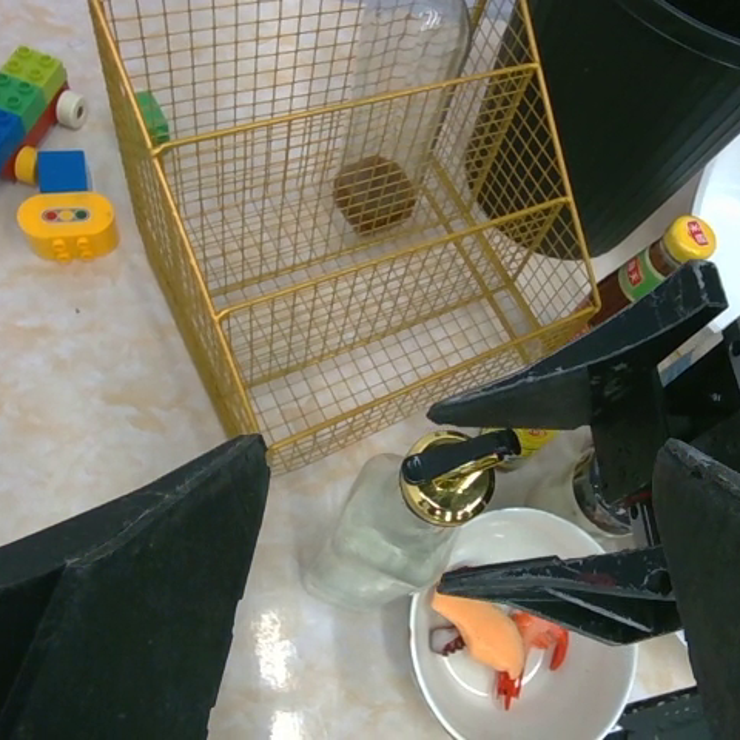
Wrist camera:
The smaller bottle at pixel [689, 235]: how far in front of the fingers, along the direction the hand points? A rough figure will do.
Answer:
26 centimeters
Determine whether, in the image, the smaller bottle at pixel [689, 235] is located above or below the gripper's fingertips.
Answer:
Above
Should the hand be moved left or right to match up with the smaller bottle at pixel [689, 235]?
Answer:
Right
